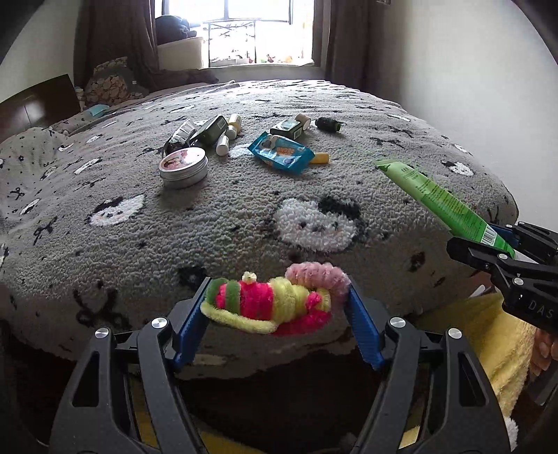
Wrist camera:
1. Camera-to-point (277, 39) range in millimeters? Roughly is fine. Number only.
1752
2. So is point (160, 277) further from the camera than 400 mm, would you say? (yes/no)
no
3. Does the fuzzy toy at pixel (269, 300) appear closer to the camera than point (135, 157) in this picture? (yes/no)
yes
